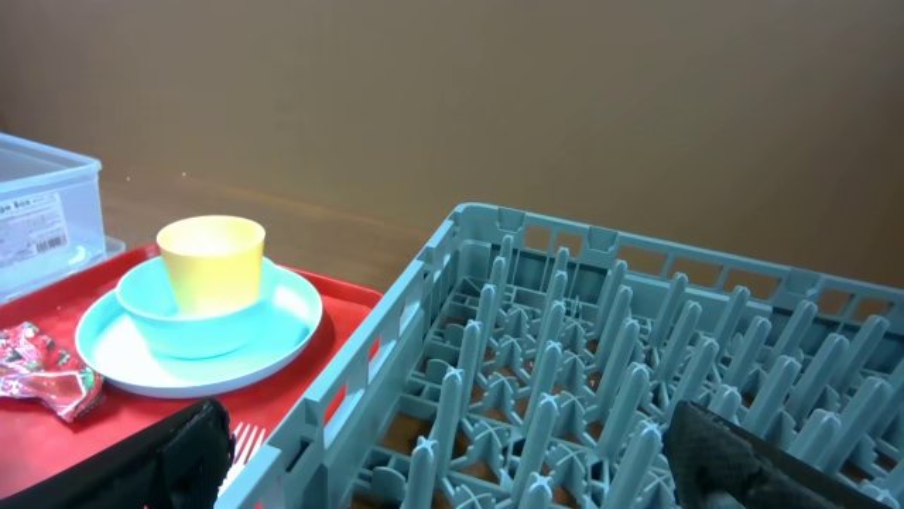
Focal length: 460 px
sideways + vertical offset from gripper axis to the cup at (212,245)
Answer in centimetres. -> 19.1 centimetres to the left and 7.6 centimetres down
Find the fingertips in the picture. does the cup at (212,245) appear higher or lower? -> Higher
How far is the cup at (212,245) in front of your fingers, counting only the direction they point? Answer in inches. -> About 10.4 inches
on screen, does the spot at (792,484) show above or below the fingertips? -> Below
